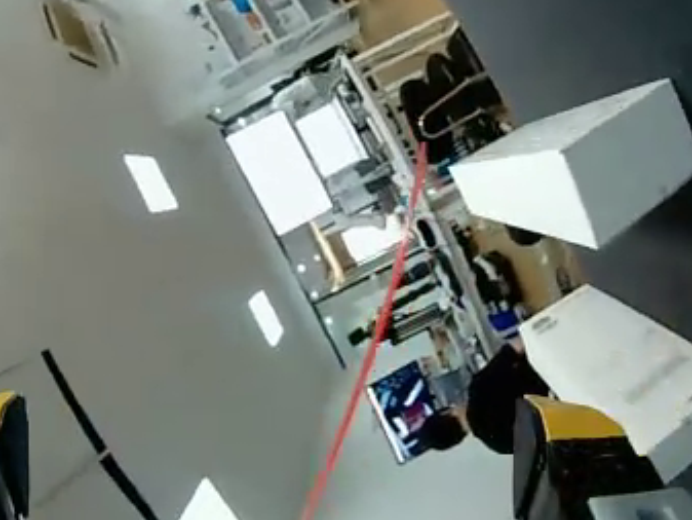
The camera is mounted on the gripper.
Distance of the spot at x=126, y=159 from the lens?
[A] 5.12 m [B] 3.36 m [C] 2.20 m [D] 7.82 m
[B]
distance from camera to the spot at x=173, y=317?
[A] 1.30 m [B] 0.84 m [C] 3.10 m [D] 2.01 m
[C]
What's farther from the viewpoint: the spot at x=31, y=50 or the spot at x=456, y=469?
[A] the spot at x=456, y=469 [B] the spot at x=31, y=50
[A]
